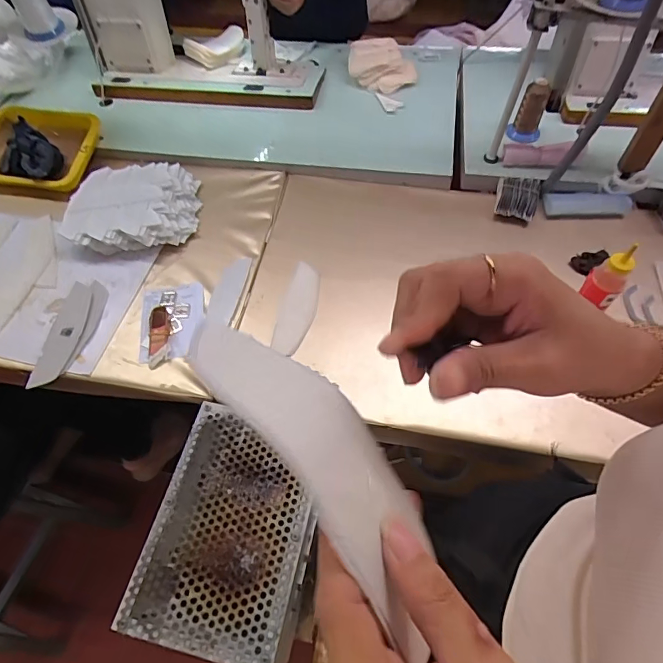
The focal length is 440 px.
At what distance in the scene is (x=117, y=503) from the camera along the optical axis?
1322mm

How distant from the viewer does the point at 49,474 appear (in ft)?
4.107

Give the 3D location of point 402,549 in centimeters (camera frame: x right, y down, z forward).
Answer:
(2.7, 8.4, 16.8)

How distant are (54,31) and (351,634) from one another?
107.5cm

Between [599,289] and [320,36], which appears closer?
[599,289]

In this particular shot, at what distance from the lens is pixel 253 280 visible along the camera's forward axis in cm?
78.4

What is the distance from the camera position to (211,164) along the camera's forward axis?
0.925 m

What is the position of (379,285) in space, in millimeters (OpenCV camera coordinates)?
(84, -82, 773)

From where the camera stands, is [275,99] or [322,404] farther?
[275,99]

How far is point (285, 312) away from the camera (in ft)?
2.430

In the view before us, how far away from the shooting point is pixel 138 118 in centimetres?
109.7

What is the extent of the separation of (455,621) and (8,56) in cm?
140.8

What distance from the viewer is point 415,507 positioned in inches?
8.05

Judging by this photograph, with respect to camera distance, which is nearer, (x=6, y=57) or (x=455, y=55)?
(x=6, y=57)

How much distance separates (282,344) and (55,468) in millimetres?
976

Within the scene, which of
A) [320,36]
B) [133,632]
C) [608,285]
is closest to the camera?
[133,632]

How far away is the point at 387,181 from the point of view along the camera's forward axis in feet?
2.948

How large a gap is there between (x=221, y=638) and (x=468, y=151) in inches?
43.47

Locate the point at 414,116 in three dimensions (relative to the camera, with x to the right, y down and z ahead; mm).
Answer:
(194, -501, 1025)

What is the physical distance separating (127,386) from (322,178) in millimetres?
544

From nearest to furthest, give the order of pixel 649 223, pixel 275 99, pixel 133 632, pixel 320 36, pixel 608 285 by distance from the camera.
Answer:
pixel 133 632 → pixel 608 285 → pixel 649 223 → pixel 275 99 → pixel 320 36

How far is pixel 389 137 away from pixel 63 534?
1.388 meters

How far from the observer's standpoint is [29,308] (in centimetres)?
76.4
